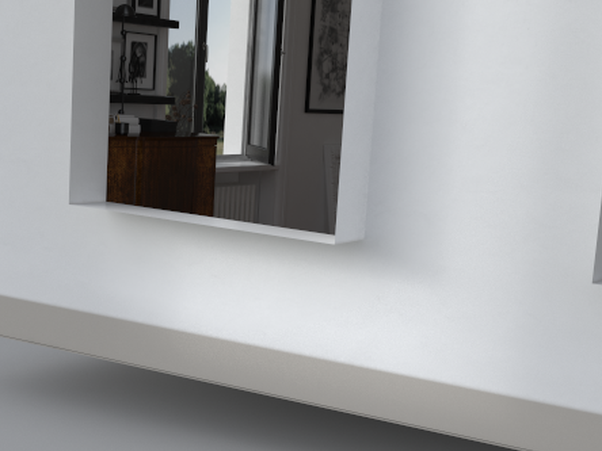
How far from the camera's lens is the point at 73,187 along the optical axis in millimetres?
6587

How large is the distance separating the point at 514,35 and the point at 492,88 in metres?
0.26

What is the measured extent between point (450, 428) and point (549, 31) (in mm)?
1951

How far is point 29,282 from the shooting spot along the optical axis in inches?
282

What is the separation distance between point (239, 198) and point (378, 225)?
13.6 ft

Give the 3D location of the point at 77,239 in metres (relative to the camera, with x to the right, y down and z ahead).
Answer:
(-1.25, 0.08, 6.95)

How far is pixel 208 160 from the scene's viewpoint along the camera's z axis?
8.25 m

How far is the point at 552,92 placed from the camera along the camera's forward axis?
543 cm

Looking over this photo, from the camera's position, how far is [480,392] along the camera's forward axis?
18.8 feet

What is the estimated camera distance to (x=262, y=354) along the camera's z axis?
20.9 feet

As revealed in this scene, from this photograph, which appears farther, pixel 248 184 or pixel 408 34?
pixel 248 184

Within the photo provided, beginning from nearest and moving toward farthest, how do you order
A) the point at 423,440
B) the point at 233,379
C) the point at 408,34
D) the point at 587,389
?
the point at 587,389 < the point at 408,34 < the point at 233,379 < the point at 423,440

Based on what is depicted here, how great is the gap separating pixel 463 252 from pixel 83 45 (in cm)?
234

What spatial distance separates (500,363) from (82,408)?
110 inches

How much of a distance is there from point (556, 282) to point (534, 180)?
0.48m

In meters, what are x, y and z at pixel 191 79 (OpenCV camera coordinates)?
(-0.84, -1.13, 9.54)

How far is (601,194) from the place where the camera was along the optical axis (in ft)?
17.5

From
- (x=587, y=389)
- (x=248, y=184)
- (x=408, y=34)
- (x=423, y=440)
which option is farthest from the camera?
(x=248, y=184)

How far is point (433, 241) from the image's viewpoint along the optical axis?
5796 millimetres

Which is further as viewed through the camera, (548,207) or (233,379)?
(233,379)

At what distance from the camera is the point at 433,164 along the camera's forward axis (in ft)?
18.9

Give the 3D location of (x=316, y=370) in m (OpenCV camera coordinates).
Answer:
(0.08, 0.75, 6.19)

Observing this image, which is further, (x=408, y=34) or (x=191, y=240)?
(x=191, y=240)
